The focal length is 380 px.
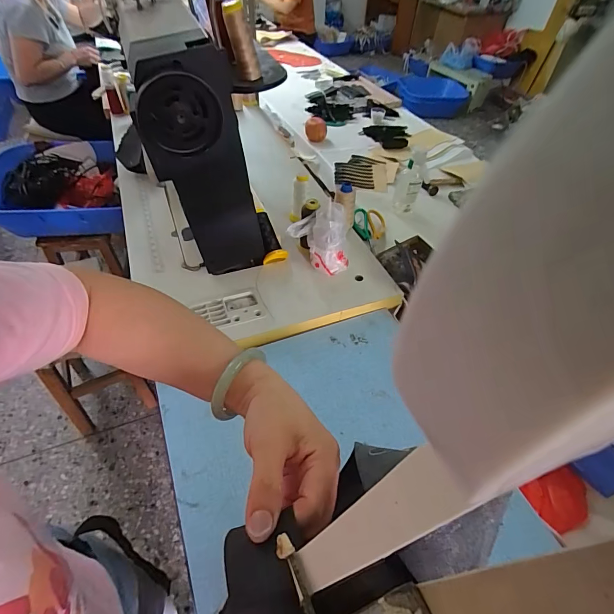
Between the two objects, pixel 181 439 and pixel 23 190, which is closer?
pixel 181 439

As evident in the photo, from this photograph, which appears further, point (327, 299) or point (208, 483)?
point (327, 299)

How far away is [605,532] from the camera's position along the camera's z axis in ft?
1.97

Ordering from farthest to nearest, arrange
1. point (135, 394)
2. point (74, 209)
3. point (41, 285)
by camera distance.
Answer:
point (135, 394)
point (74, 209)
point (41, 285)

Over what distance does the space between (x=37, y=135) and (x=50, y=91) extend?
0.27 m

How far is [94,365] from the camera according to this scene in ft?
5.25

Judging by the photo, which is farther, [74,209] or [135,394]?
[135,394]

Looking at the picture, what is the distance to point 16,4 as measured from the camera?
1442 millimetres

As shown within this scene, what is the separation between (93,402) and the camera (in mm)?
1453

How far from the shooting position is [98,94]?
1.54 meters

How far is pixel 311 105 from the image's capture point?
6.090 ft

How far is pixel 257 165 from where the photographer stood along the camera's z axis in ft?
4.16

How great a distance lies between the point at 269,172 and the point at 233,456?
0.97m

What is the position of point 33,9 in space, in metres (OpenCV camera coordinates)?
(-1.097, -1.191, 1.508)

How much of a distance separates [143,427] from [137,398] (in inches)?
5.14

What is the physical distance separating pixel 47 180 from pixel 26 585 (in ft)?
5.11

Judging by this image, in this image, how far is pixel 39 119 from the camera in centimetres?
175.9

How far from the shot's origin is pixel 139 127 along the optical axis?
1.791 feet

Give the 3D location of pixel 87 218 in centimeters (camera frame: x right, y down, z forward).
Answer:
(-77.8, -31.3, 133.4)

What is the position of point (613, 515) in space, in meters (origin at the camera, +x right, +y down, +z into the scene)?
(0.498, 0.339, 0.612)

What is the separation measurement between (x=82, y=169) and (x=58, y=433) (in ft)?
3.45

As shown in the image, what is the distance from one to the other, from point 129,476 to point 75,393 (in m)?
0.34

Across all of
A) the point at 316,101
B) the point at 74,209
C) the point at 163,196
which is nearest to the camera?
the point at 163,196
